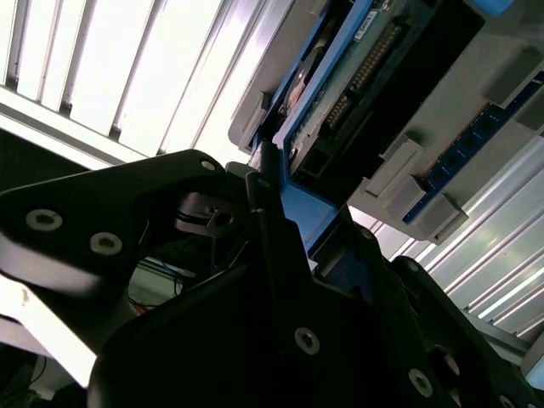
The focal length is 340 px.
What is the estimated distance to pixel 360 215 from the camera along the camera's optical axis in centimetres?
30.3

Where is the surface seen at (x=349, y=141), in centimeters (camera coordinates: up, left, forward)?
(1.9, -2.6, 11.0)

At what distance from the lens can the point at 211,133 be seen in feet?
0.88

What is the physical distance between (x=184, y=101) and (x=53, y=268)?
0.695 feet

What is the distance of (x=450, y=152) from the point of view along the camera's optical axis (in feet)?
0.84

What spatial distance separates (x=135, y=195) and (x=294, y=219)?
5.9 centimetres

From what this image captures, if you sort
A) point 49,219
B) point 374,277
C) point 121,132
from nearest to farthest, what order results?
point 49,219
point 374,277
point 121,132

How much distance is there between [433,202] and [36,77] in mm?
327

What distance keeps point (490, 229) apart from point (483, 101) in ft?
0.43

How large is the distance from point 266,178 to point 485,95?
0.670ft

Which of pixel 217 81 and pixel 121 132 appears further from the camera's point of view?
pixel 121 132

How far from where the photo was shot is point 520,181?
28.3 centimetres

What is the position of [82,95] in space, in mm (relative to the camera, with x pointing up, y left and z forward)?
(80, 144, 254)

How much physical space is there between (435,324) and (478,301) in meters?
0.32

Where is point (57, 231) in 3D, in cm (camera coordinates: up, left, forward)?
(-0.6, 4.2, 6.6)

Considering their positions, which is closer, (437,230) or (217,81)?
(217,81)

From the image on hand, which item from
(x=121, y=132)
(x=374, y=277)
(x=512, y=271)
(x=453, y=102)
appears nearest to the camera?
(x=374, y=277)

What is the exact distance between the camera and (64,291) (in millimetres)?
67

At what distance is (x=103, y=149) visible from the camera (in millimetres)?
277

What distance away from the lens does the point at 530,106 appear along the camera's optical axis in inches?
9.43

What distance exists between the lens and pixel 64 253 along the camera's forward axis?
6.3 centimetres

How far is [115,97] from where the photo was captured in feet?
0.83

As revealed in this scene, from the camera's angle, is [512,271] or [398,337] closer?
[398,337]
